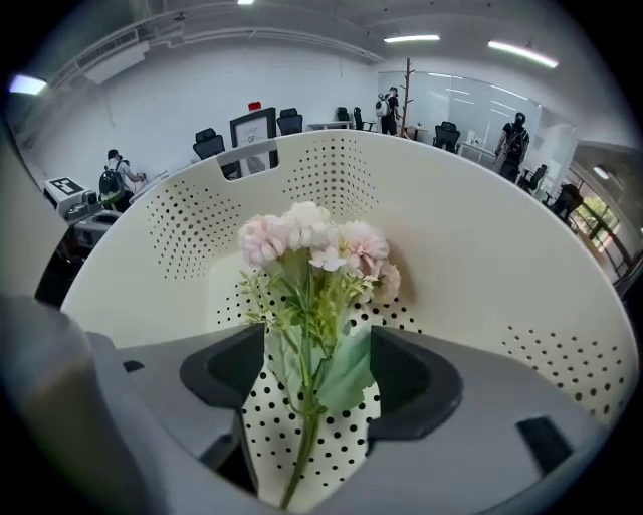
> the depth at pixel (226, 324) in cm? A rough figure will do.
The z-distance from the camera to pixel (226, 324) is 15 cm.
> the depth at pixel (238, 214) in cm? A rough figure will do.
The z-distance from the camera to pixel (238, 214) is 19 cm.
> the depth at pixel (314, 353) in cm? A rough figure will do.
The z-distance from the camera to pixel (314, 353) is 10 cm.
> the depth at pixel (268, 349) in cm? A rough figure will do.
The z-distance from the camera to pixel (268, 349) is 11 cm.
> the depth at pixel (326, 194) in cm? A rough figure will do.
The z-distance from the camera to pixel (326, 194) is 22 cm.
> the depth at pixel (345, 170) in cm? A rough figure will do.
The z-distance from the camera to pixel (345, 170) is 19 cm.
